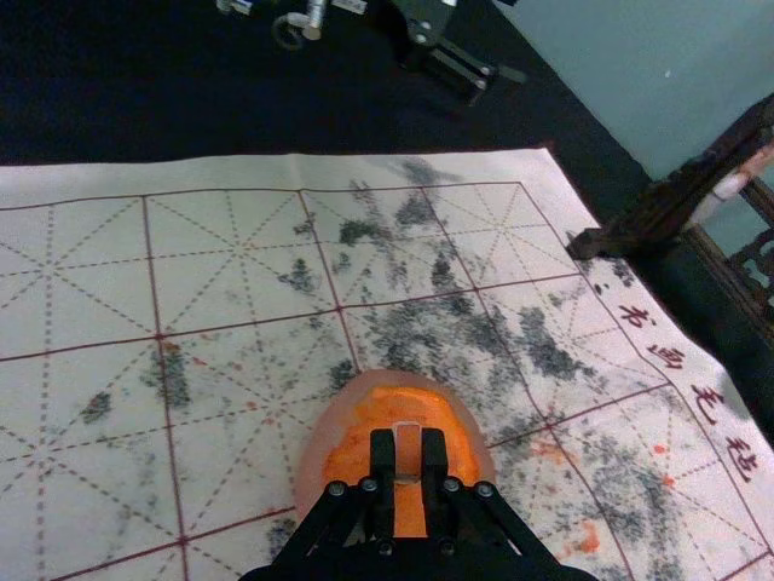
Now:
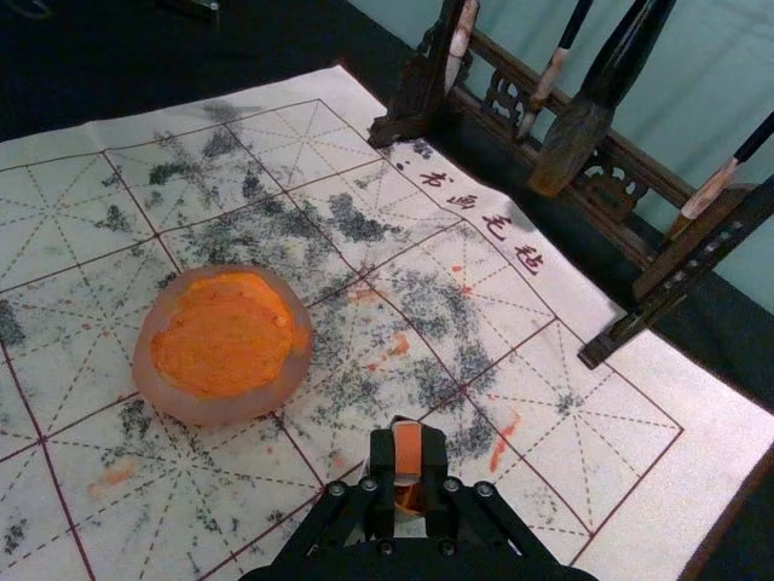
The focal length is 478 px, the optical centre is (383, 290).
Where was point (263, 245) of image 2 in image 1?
[445, 351]
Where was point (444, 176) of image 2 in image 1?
[646, 314]
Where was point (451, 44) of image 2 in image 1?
[719, 183]
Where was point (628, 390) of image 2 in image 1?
out of view
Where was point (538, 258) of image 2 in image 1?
[752, 459]
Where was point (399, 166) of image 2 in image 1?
[597, 288]
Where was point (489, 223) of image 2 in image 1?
[698, 396]
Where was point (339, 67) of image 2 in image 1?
[544, 150]
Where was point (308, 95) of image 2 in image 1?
[509, 174]
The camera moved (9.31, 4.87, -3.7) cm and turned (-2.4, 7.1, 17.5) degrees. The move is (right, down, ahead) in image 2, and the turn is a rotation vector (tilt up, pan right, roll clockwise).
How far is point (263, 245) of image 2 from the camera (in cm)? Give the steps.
Same point in image 1: (445, 351)
Lens distortion: small
Without the rotation = (445, 351) rotated by (2.4, -7.1, -17.5) degrees = (398, 318)
Parallax in x = 398 - 263 = 135 px
Pixels from centre = 398 - 383 = 15 px
Depth = (focal length * move right - pixels from centre * move ahead) / parallax = (478 * 9.31 - 15 * (-3.7)) / 135 = (4450.18 - (-55.5)) / 135 = 4505.68 / 135 = 33.4 cm
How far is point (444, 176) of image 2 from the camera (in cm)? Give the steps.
Same point in image 1: (646, 314)
Lens distortion: small
Without the rotation = (646, 314) rotated by (2.4, -7.1, -17.5) degrees = (567, 226)
Parallax in x = 567 - 444 = 123 px
Pixels from centre = 567 - 383 = 184 px
Depth = (focal length * move right - pixels from centre * move ahead) / parallax = (478 * 9.31 - 184 * (-3.7)) / 123 = (4450.18 - (-680.8)) / 123 = 5130.98 / 123 = 41.7 cm
